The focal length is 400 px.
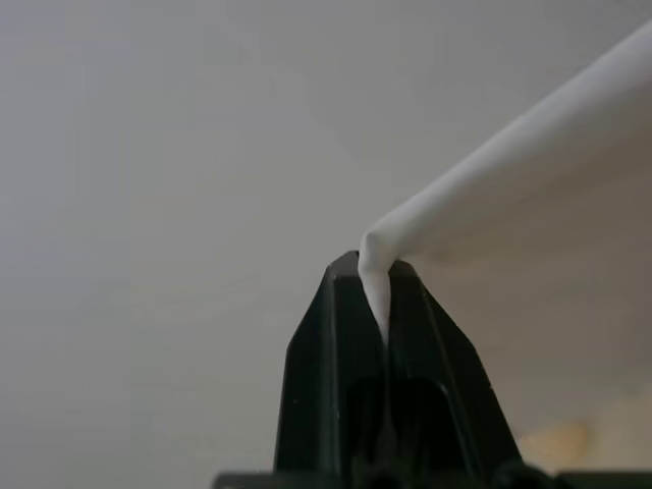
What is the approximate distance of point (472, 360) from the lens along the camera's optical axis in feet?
0.209

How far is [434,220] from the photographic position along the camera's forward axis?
7.6 cm

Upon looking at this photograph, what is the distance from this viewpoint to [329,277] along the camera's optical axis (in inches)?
2.89

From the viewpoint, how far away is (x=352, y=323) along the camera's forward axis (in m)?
0.065

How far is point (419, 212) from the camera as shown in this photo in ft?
0.244

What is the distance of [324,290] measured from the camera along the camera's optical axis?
7.2 centimetres

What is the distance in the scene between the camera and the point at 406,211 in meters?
0.075

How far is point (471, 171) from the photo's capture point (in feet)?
0.241

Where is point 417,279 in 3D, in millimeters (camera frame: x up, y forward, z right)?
(-7, 73, 17)

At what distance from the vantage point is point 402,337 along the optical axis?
0.213 ft
